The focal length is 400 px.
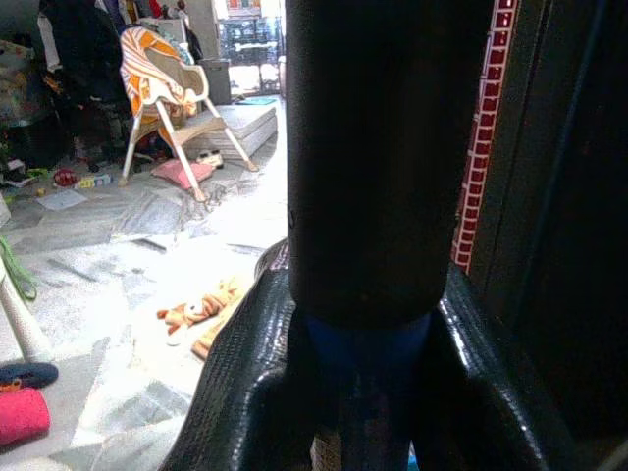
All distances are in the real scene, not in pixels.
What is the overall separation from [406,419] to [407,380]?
0.42 inches

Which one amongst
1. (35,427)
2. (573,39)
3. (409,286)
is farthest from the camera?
(35,427)

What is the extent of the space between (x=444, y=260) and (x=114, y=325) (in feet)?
4.661

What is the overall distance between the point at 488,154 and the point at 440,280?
53.1 centimetres

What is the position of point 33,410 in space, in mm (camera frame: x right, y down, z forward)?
(-670, 433, 956)

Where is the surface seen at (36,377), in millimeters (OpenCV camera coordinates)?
(-740, 393, 1064)

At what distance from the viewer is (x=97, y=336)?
124.0cm

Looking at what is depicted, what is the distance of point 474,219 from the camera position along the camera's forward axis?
581 millimetres

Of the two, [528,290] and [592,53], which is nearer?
[592,53]

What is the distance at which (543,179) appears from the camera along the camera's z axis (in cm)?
56.7

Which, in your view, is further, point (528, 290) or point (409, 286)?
point (528, 290)

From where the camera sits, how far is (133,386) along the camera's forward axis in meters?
1.073

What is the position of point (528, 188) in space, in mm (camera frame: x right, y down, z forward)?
(310, -60, 569)

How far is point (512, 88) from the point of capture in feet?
1.612

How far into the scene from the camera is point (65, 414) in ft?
3.303

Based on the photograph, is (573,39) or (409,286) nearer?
(409,286)

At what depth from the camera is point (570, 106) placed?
1.706 feet

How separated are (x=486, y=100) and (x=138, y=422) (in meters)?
1.025

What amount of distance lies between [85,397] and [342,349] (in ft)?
4.033

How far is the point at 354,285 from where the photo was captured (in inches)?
2.25

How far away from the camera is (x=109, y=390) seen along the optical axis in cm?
106.4

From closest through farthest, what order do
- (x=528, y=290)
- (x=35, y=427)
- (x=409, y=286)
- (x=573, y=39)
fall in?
(x=409, y=286) → (x=573, y=39) → (x=528, y=290) → (x=35, y=427)
